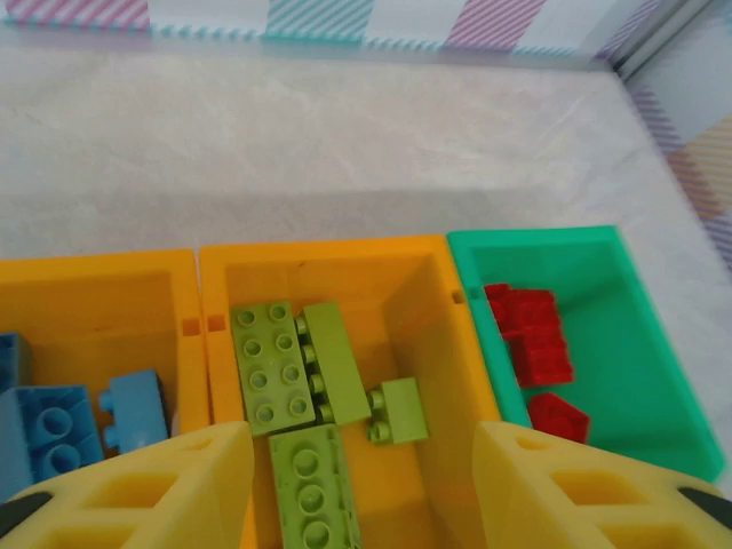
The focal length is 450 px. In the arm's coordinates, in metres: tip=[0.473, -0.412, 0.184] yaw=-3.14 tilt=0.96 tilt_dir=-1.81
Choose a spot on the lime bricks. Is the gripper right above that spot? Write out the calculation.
Lime bricks: at (275, 366)
Where the gripper would land: (265, 476)
Error right in the image ≈ -0.001 m
Error up in the image ≈ 0.050 m
Image right, in the arm's axes = (cos(yaw), sin(yaw)) = (cos(-3.14), sin(-3.14)) = (-1.000, -0.002)
Image up, in the arm's axes = (-sin(yaw), cos(yaw)) = (0.002, -1.000)
Move = error right * image right + error up * image up = -0.001 * (-1.000, -0.002) + 0.050 * (0.002, -1.000) = (0.001, -0.050) m
New position = tip + move = (0.473, -0.412) + (0.001, -0.050) = (0.474, -0.462) m
Length of the move = sqrt(0.001^2 + (-0.050)^2) = 0.050 m
Lined up (within 0.02 m)? 0.050 >= 0.02, so no
